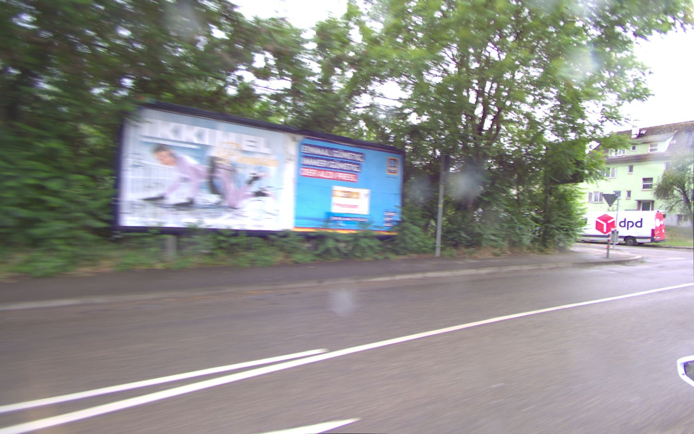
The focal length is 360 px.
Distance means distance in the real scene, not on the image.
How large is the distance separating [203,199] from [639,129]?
54171 millimetres

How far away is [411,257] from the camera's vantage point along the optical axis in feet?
36.2

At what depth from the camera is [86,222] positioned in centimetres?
704

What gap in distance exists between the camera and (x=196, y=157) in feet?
27.5

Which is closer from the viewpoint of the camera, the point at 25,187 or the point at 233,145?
the point at 25,187

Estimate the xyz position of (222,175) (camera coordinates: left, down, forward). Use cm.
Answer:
(310, -103, 868)

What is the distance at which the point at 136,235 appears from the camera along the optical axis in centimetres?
786

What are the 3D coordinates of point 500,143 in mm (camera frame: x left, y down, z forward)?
(-6239, -3022, 14760)

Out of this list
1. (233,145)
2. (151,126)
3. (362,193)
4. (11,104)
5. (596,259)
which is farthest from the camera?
(596,259)

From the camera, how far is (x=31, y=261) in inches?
260

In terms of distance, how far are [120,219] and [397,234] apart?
7.19 metres

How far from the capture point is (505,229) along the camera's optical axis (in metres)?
13.5

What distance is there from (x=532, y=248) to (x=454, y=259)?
207 inches

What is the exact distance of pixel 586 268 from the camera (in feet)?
39.4

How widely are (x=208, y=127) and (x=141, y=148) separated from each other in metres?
1.49

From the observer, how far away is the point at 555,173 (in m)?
14.6

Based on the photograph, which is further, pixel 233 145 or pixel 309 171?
pixel 309 171

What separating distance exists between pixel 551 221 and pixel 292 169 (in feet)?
37.8

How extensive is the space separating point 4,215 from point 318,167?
6545 millimetres

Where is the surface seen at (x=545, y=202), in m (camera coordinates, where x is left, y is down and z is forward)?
(-8.89, -0.76, 16.19)

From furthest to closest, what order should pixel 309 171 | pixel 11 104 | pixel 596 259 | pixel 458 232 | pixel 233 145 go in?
pixel 596 259, pixel 458 232, pixel 309 171, pixel 233 145, pixel 11 104

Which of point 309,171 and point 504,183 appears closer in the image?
point 309,171

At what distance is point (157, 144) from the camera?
7944 millimetres
